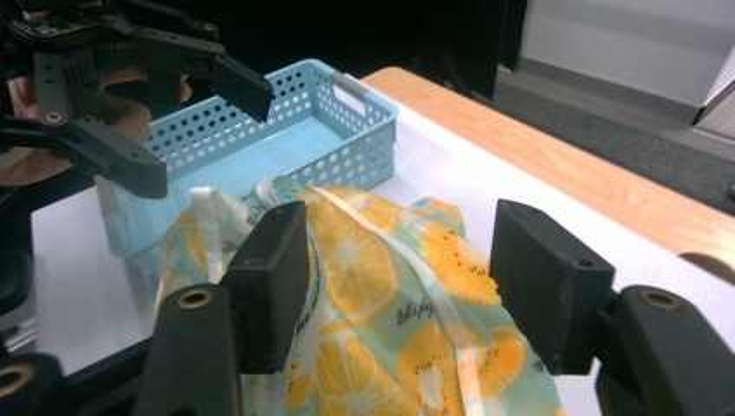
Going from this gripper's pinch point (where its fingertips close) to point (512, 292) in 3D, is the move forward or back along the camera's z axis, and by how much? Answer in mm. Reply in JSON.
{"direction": "back", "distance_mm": 22}

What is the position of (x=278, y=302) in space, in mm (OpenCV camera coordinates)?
(-17, 18, 71)

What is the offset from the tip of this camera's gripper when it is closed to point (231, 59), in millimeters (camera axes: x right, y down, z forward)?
(-87, -92, 105)

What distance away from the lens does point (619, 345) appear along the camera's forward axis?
0.206 ft

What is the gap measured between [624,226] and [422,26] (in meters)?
1.302

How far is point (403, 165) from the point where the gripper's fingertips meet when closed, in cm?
35.7

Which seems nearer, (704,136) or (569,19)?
(704,136)

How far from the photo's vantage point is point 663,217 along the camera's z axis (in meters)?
0.373

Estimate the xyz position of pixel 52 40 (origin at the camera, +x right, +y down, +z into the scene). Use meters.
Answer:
(-0.149, -0.079, 0.178)

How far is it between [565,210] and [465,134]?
0.191 metres

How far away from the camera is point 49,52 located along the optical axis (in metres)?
0.179

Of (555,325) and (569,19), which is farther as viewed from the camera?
(569,19)

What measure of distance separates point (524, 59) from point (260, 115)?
6.361 feet

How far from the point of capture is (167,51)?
0.681 ft

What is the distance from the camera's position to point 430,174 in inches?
17.51

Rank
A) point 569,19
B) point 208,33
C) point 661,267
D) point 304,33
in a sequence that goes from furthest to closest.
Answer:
point 569,19
point 304,33
point 661,267
point 208,33

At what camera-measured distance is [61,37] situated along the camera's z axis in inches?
7.11

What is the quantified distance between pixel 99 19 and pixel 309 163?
19.2cm

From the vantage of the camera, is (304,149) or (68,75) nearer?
(68,75)

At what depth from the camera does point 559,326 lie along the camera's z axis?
0.237ft

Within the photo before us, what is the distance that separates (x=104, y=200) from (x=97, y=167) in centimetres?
24.1

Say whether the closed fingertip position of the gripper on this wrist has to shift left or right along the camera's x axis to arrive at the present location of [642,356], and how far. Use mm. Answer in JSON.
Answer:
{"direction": "right", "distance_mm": 31}

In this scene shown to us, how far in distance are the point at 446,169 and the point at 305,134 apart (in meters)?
0.210

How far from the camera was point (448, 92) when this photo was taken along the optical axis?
607mm

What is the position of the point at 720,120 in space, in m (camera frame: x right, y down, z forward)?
(1.309, -0.323, 1.388)

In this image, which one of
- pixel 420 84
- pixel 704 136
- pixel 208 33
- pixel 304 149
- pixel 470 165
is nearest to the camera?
pixel 208 33

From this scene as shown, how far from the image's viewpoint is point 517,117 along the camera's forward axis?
5.250ft
